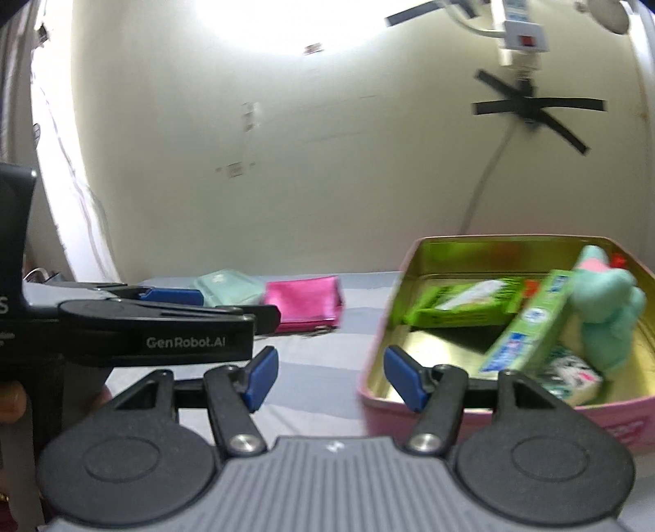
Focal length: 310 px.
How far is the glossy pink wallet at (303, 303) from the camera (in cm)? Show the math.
Actual size ≈ 6.4 cm
Endpoints: (301, 279), (306, 331)
Size in the image = √((306 − 301)² + (331 − 279)²) = 52 px
Depth = focal length × actual size ÷ size in the image = 310 × 6.4 ÷ 52 = 38.2 cm
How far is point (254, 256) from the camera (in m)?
0.550
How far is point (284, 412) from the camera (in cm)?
25.0
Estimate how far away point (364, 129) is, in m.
0.388
